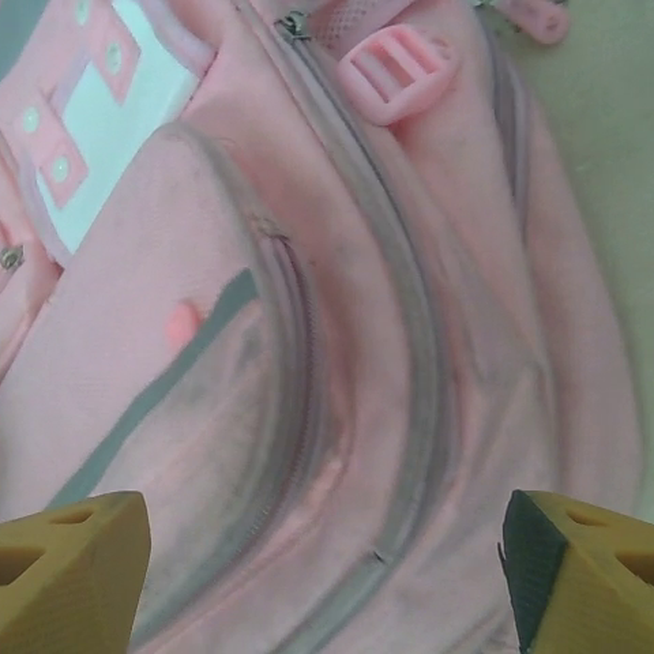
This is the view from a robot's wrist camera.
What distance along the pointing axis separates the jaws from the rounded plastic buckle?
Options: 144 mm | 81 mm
144 mm
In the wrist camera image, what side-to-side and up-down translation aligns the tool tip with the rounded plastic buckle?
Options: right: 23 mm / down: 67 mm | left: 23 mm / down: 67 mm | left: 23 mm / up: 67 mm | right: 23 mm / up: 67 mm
right: 23 mm / up: 67 mm
